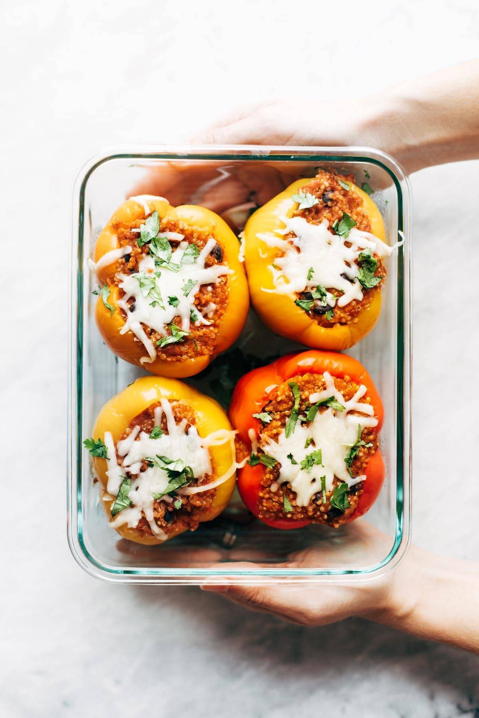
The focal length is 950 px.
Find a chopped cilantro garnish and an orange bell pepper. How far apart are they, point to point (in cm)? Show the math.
Chopped cilantro garnish: at (293, 410), depth ≈ 46.5 cm
Orange bell pepper: at (110, 271), depth ≈ 46.5 cm
Gap across the image ≈ 11.3 cm
Depth gap = 46.5 − 46.5 = 0.0 cm
Total distance = √(gap across the image² + depth gap²) = √(11.3² + 0.0²) = 11.3 cm
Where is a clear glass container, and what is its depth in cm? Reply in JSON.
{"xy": [253, 347], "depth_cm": 51.5}
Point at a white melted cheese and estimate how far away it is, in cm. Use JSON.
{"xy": [320, 258], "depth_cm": 46.1}
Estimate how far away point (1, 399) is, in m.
0.547
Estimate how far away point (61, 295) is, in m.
0.545
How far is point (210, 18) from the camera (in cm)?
54.8
